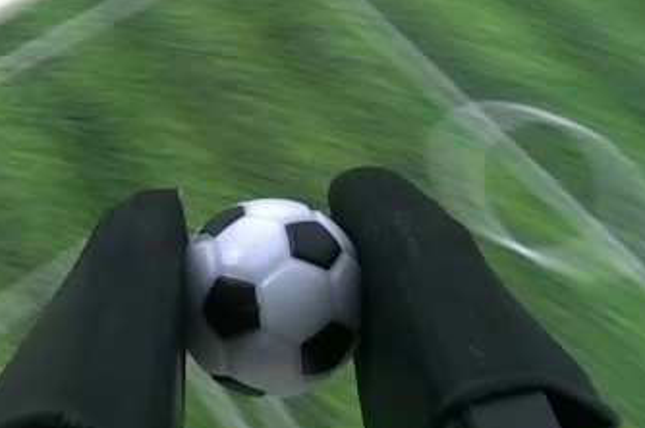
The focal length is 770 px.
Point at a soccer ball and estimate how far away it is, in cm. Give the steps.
Location: (273, 294)
Endpoints: (274, 199), (274, 396)
Span in pixels = 396 - 199 = 197 px
Physical span ≈ 2.2 cm
Distance from the camera = focal length * physical span / span in pixels = 770 * 2.2 / 197 = 8.6 cm
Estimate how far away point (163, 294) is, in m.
0.07
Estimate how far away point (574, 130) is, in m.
0.15
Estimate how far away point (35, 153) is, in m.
0.15
